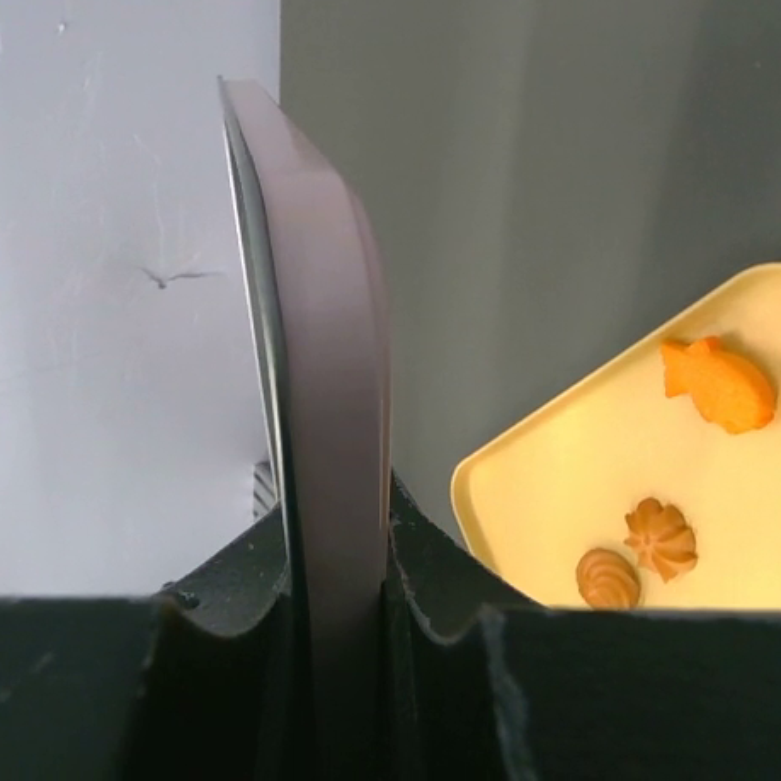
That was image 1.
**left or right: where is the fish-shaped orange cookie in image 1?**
Right.

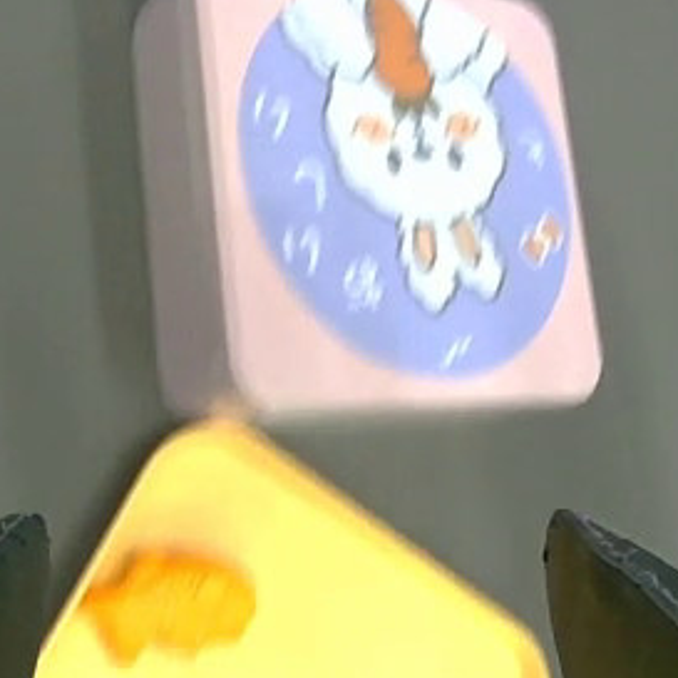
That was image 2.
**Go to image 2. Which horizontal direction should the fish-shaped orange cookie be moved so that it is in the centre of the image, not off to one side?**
Right.

